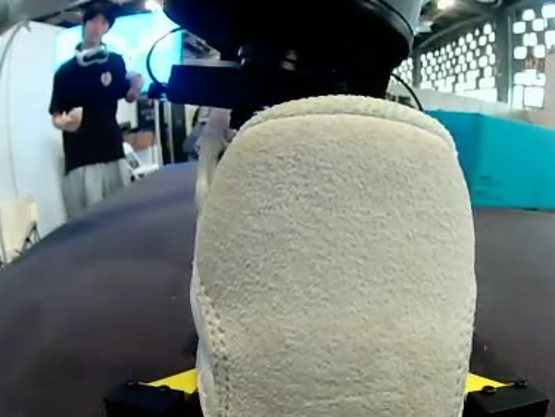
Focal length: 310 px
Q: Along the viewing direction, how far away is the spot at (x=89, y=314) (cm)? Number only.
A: 20.1
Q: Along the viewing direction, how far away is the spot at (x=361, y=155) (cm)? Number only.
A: 6.2
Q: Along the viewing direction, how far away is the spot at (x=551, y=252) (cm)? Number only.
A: 23.7
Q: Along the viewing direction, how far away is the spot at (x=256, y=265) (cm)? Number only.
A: 6.1
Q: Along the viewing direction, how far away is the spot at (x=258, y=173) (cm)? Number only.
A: 6.5
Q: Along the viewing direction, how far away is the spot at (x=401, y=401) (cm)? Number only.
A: 5.1
